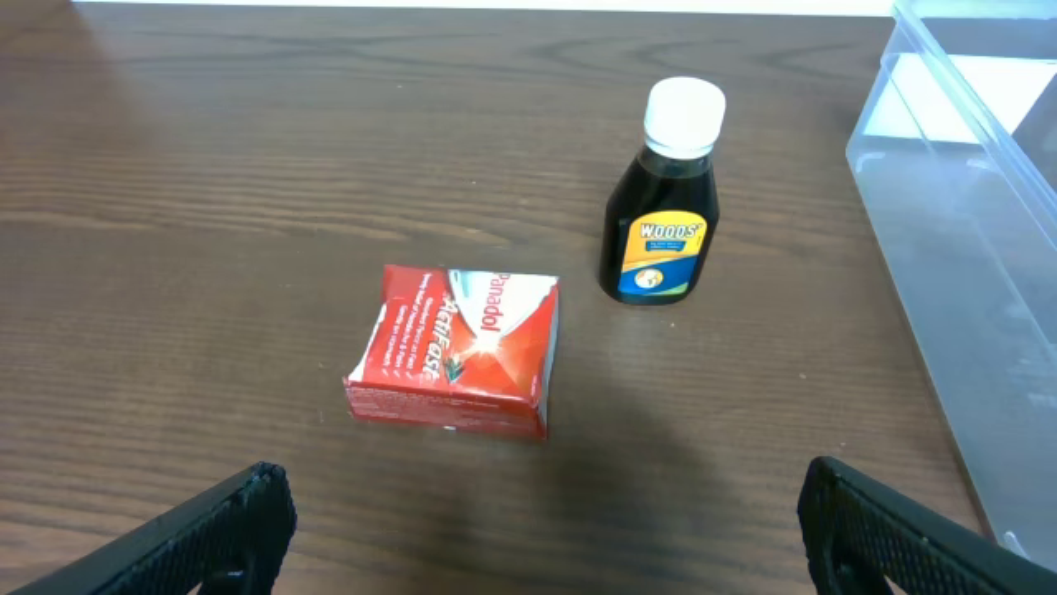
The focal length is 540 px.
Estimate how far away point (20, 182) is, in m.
0.36
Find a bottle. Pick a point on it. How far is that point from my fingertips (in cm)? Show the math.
Where the fingertips would meet: at (527, 488), depth ≈ 9.5 cm
Bottle: at (663, 209), depth ≈ 23.5 cm
Ahead = object depth − fingertip depth = 23.5 − 9.5 = 14.0 cm
Right of the fingertips ≈ 5.8 cm
Down from the fingertips ≈ -7.3 cm
Distance = √(ahead² + right² + down²) = √(14.0² + 5.8² + (-7.3)²) = 16.8 cm
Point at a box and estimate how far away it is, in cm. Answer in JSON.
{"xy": [952, 147], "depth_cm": 24.8}
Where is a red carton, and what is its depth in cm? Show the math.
Location: (453, 371)
Edges: (371, 341), (551, 357)
Size in pixels = √((551 − 371)² + (357 − 341)²) = 181 px
Physical size ≈ 7.7 cm
Distance = focal length × physical size / size in pixels = 540 × 7.7 / 181 = 23.0 cm
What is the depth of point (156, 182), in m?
0.36
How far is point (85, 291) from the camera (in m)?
0.29
